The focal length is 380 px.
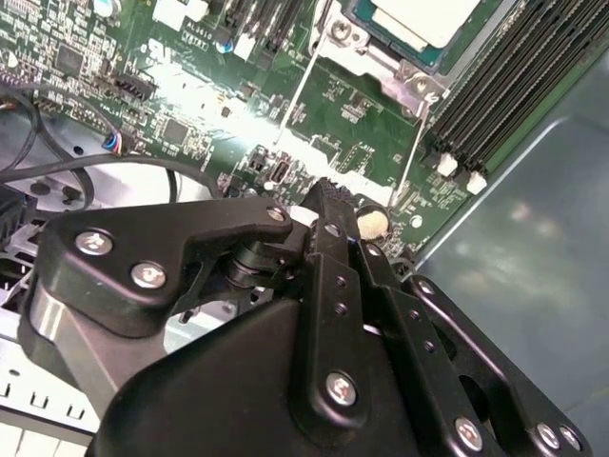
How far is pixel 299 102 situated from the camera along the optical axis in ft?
0.63

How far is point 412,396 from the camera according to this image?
0.243ft

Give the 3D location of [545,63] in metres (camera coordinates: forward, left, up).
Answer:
(0.179, -0.117, 0.078)

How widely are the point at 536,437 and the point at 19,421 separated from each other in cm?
24.9

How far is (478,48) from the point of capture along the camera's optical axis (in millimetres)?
176

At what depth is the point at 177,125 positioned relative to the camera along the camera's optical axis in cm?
20.0

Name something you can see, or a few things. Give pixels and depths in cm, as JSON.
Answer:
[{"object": "thin metal rod", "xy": [296, 95], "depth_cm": 19.1}, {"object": "cpu", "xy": [427, 17], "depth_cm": 16.4}]

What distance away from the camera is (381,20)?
0.547 ft

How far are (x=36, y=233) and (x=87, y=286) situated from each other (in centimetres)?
18.5

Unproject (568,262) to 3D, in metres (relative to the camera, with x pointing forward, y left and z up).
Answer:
(0.204, -0.145, -0.019)

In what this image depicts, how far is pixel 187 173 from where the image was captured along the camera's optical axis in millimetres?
206

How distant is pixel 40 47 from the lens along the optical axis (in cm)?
18.0

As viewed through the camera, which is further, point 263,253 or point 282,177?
point 282,177

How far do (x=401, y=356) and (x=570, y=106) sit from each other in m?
0.17

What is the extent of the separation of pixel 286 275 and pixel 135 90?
13.2 centimetres

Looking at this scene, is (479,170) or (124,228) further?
(479,170)

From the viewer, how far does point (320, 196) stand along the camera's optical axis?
0.15m

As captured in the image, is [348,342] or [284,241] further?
[284,241]
